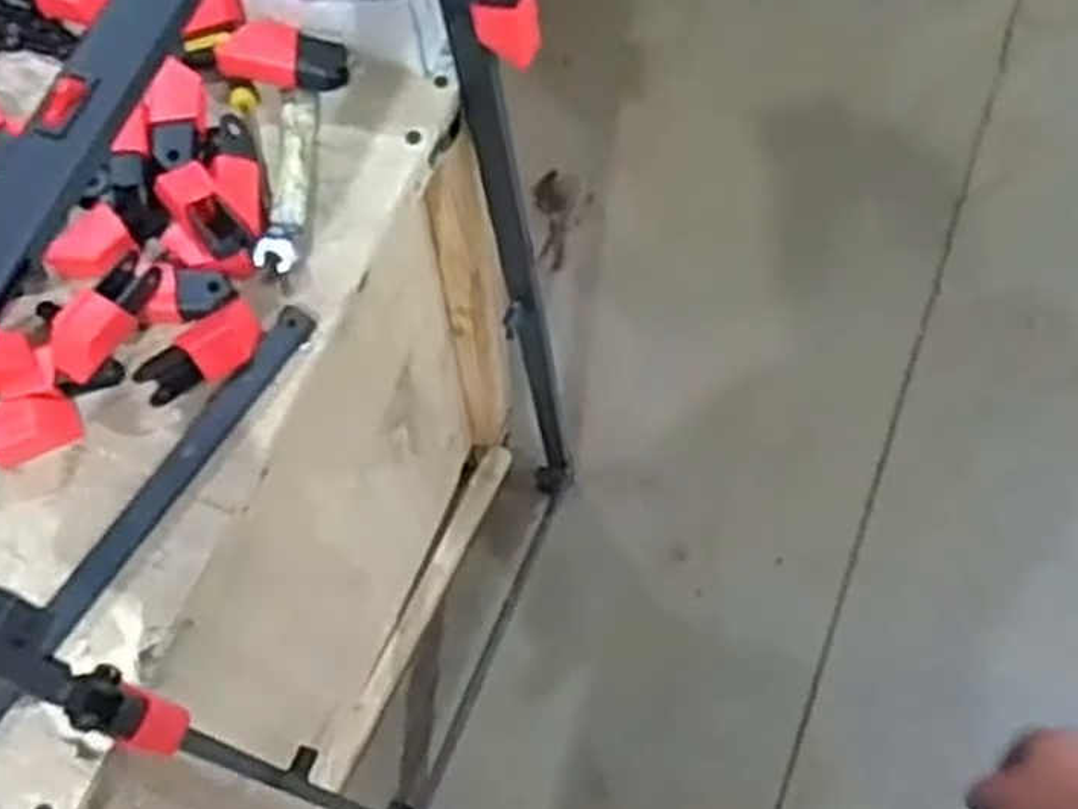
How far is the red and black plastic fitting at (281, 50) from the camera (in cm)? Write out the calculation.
Endpoints: (214, 48), (349, 77)
Real size ≈ 9.6 cm
Size in pixels = √((349 − 214)² + (77 − 48)²) = 138 px
Focal length ≈ 1190 px
Distance = focal length × real size / size in pixels = 1190 × 9.6 / 138 = 82.8 cm
